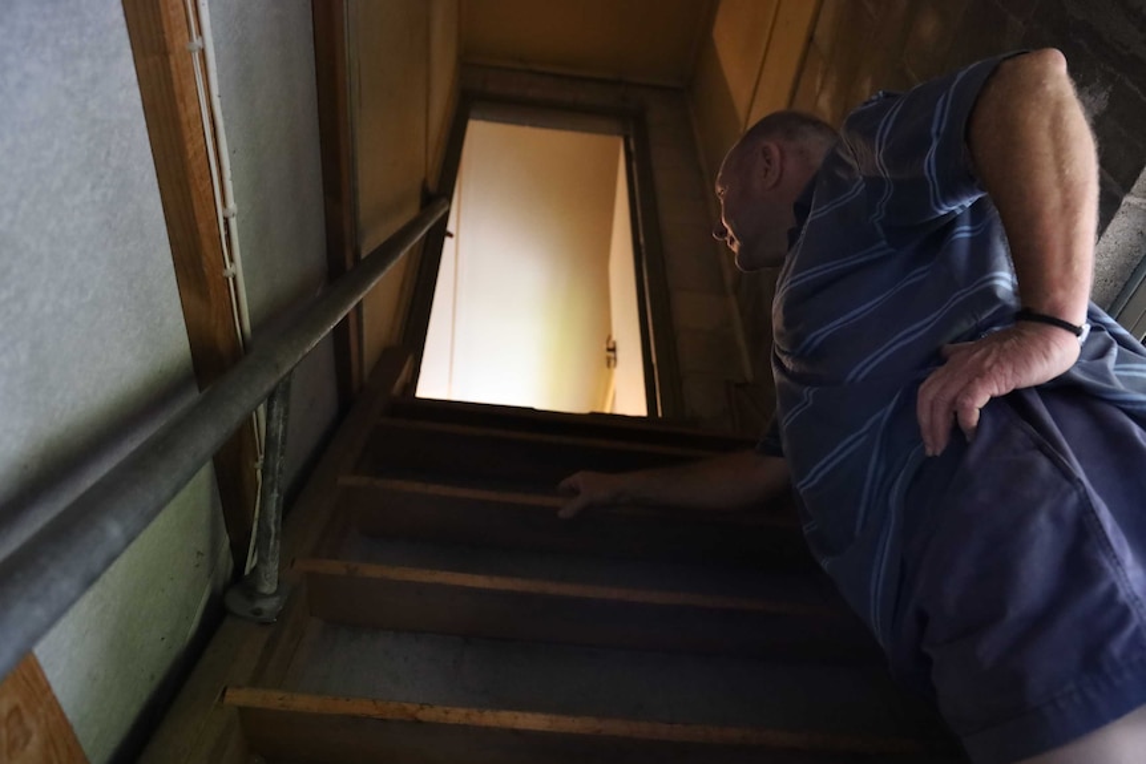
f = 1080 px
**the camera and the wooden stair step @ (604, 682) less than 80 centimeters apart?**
no

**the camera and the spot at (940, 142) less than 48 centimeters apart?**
no

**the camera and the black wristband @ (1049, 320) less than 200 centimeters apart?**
yes

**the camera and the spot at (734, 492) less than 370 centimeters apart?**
yes

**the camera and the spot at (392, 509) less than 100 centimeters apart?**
no

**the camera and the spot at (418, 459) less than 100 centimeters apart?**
no

